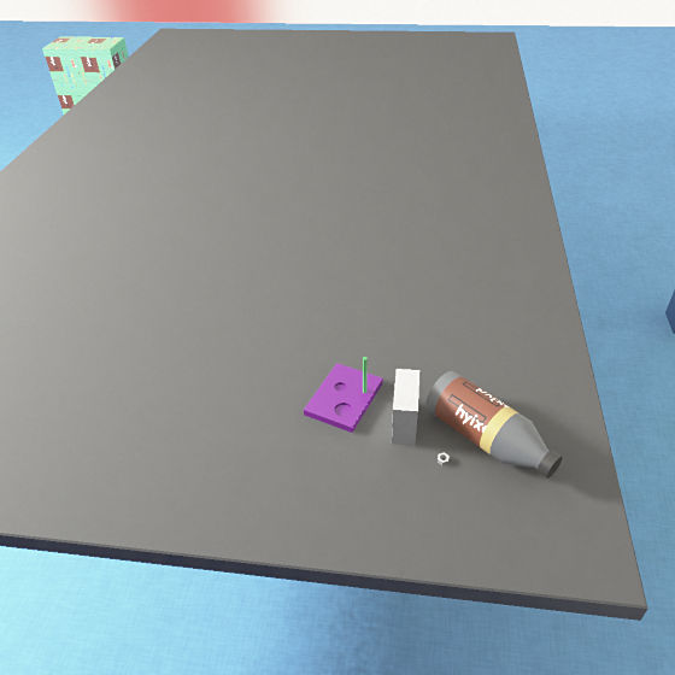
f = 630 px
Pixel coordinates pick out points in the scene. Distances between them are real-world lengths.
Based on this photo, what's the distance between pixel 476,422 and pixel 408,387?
9cm

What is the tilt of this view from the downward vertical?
48°

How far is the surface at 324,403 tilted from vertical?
90°

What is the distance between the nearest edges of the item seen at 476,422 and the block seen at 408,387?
1cm

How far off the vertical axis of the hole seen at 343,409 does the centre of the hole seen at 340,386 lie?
4cm

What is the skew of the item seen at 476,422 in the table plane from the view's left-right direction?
47°

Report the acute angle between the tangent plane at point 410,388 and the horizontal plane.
0°

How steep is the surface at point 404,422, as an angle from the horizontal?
90°

